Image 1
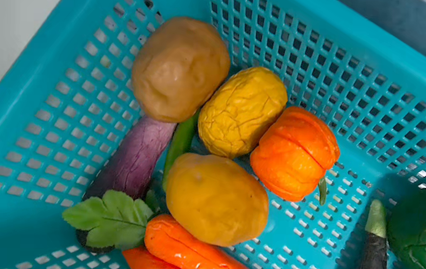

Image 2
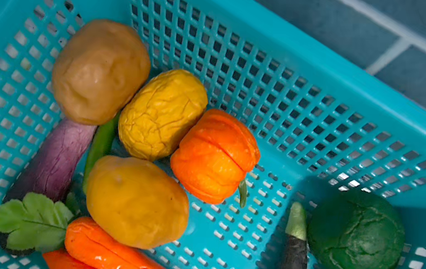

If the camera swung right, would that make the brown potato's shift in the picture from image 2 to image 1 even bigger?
no

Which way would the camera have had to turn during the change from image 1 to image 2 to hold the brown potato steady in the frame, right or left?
left

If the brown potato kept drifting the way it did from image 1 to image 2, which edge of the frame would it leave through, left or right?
left

